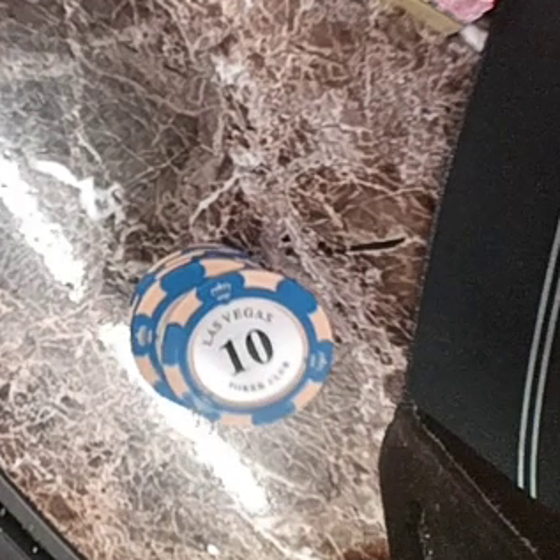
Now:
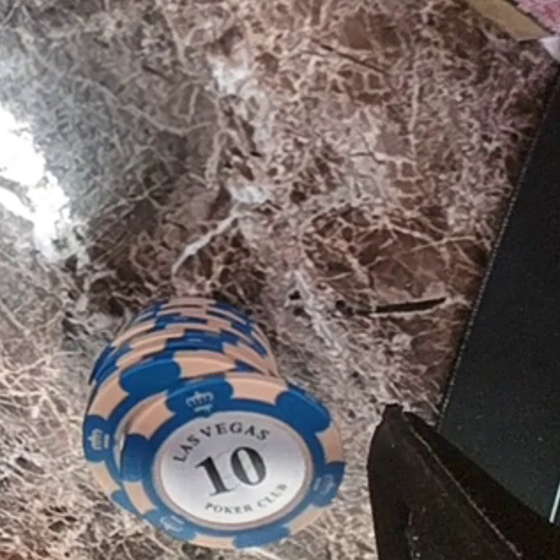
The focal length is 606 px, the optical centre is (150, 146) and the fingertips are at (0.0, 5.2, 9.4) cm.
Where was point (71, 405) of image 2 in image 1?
[109, 343]
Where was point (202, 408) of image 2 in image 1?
[223, 297]
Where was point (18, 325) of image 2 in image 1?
[66, 276]
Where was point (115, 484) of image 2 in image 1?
[156, 375]
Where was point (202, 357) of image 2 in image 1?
[220, 260]
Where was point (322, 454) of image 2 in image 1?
[314, 333]
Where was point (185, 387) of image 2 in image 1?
[209, 282]
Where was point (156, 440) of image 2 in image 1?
[189, 327]
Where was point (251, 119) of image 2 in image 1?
[246, 102]
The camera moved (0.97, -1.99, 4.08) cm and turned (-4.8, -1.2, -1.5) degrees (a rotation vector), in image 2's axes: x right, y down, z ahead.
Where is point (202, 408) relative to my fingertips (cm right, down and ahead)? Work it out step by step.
Same point in image 1: (223, 297)
Lens distortion: too large to triangulate
Estimated depth: about 9.2 cm
Right of the camera: about 0.9 cm
Down from the camera: about 4.3 cm
From the fingertips = (right, down, depth) - fingertips = (0.9, 4.3, 9.2) - (0.0, 5.2, 9.4) = (0.9, -0.9, -0.2) cm
Is that point where the fingertips would close? yes
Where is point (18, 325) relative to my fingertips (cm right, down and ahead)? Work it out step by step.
Same point in image 1: (66, 276)
Lens distortion: small
Corrected for the turn = (66, 276) rotated by (4.8, 1.2, 1.5) degrees = (77, 221)
Disparity in y = 221 - 325 = -104 px
Pixels from centre = 221 - 146 = 75 px
Depth = (focal length * move down - pixels from centre * move ahead) / disparity = (606 * (-1.99) - 75 * 4.08) / (-104) = (-1205.94 - 306) / (-104) = -1511.94 / (-104) = 14.5 cm
Right of the camera: about -3.3 cm
Down from the camera: about 4.5 cm
From the fingertips = (right, down, depth) - fingertips = (-3.3, 4.5, 14.5) - (0.0, 5.2, 9.4) = (-3.3, -0.7, 5.1) cm
Is that point where the fingertips would close? no
